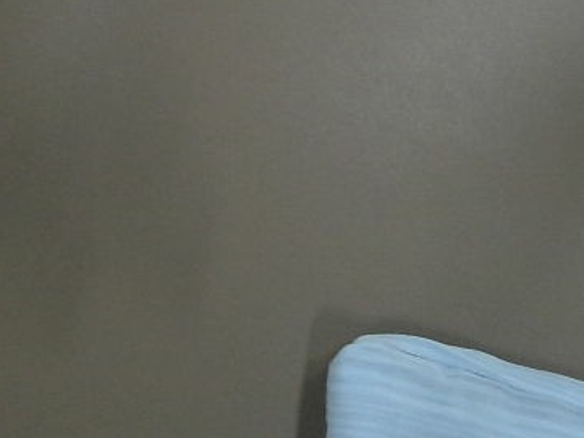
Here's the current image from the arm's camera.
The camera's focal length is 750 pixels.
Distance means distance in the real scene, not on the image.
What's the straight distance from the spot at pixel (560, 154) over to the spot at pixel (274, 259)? About 0.141 m apart.
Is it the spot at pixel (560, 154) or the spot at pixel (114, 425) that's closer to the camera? The spot at pixel (114, 425) is closest.
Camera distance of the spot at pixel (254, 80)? Close to 0.283 m.
